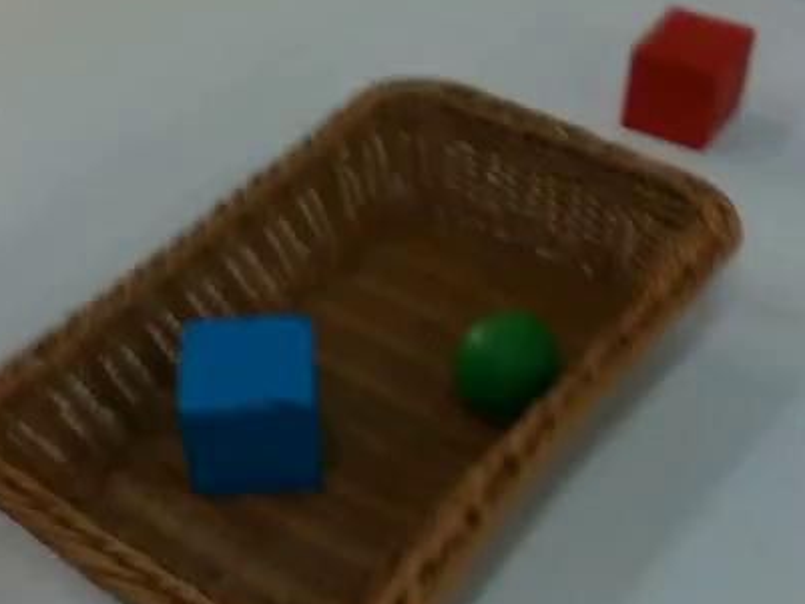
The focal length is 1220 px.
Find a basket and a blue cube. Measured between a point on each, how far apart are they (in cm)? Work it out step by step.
Basket: pixel (565, 147), depth ≈ 54.4 cm
Blue cube: pixel (247, 402), depth ≈ 44.0 cm
Gap in the image plane ≈ 17.5 cm
Depth gap = 54.4 - 44.0 = 10.4 cm
Straight-line distance = √(gap in the image plane² + depth gap²) = √(17.5² + 10.4²) = 20.4 cm
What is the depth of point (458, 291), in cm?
55.7
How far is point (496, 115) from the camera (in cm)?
56.1
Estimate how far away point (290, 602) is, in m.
0.446
